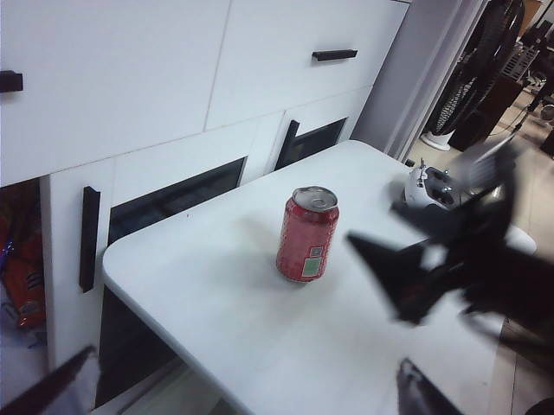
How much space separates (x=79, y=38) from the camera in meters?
0.317

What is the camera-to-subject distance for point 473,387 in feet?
1.490

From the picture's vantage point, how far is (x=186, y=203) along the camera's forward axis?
0.578 m

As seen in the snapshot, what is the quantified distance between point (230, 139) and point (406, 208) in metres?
0.290

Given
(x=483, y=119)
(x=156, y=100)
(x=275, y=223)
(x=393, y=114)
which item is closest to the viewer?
(x=156, y=100)

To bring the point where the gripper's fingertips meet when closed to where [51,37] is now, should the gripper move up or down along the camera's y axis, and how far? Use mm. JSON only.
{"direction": "up", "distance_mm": 168}

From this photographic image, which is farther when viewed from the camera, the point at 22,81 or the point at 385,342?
the point at 385,342

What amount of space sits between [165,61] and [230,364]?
0.312m

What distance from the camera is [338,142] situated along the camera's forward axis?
0.965 meters

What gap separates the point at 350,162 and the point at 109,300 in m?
0.535

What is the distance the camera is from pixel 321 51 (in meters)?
0.643

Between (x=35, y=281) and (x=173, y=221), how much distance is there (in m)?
0.314

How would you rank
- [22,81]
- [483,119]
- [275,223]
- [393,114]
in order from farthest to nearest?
[483,119], [393,114], [275,223], [22,81]

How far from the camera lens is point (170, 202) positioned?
1.784 ft

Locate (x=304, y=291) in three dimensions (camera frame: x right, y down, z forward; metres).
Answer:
(0.025, 0.106, 0.497)

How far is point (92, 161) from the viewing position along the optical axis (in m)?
0.396

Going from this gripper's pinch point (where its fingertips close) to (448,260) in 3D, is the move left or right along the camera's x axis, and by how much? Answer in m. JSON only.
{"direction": "right", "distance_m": 0.139}

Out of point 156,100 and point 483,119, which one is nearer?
point 156,100

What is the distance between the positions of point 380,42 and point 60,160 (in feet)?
2.238

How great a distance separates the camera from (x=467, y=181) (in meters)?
0.275

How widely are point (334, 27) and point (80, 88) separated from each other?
0.433 metres

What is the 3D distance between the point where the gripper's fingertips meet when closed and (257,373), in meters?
0.321

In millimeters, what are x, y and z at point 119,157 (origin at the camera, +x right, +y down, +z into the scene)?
(-176, -55, 423)

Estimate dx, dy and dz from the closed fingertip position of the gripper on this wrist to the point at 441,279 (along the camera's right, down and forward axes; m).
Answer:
(0.126, 0.015, 0.198)

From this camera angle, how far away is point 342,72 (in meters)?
0.754

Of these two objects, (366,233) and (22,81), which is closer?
(22,81)

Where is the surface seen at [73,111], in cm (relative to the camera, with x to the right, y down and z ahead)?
(-18.6, -8.5, 34.9)
